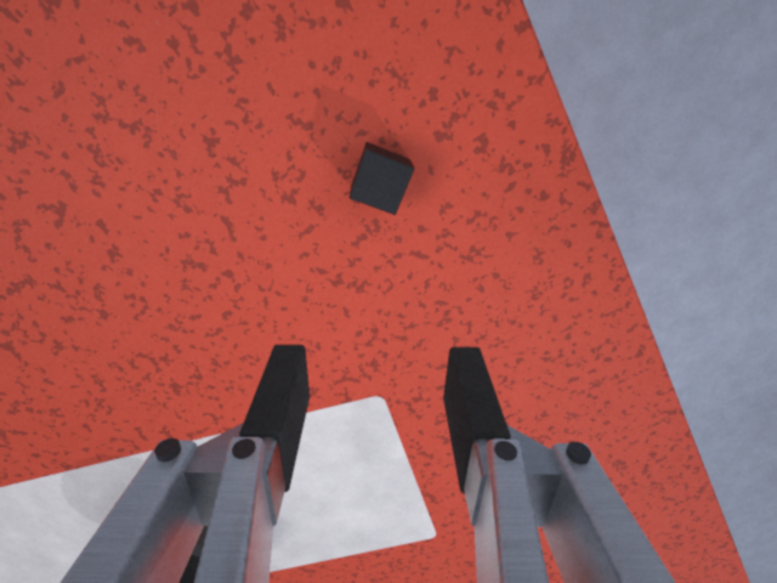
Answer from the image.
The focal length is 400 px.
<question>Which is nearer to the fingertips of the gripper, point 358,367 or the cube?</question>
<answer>the cube</answer>
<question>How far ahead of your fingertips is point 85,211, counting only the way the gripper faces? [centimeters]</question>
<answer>14.1 cm</answer>
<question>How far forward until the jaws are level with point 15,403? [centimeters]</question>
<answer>13.6 cm</answer>
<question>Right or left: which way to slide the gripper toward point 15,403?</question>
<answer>left</answer>
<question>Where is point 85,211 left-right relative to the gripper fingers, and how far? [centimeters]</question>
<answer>left: 17.6 cm</answer>
